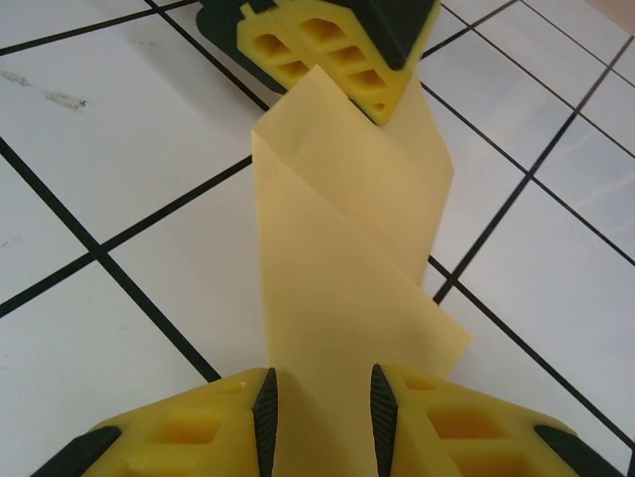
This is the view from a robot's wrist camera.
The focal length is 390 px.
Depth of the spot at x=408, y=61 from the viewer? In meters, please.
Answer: Somewhere near 0.107 meters.
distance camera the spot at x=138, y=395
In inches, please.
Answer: The spot at x=138, y=395 sits about 4.6 inches away.
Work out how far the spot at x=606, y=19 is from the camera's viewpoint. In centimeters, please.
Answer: I'd estimate 38.5 centimeters.
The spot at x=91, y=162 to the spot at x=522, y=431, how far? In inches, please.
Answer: Best guess: 6.3 inches.
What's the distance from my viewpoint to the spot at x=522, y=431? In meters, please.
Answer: About 0.061 meters from the camera.
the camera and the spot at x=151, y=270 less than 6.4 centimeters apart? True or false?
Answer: false
